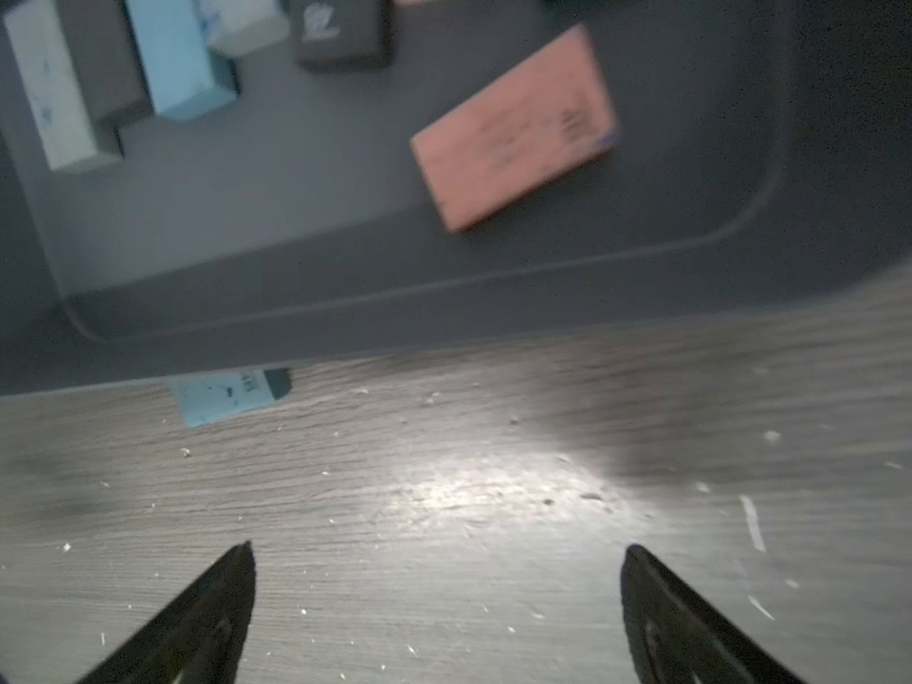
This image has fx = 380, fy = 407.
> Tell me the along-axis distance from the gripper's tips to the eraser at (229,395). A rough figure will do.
about 5 cm
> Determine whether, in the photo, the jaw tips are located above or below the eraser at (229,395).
below
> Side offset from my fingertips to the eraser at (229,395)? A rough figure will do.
left by 8 cm
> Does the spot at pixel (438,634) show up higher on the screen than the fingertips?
no
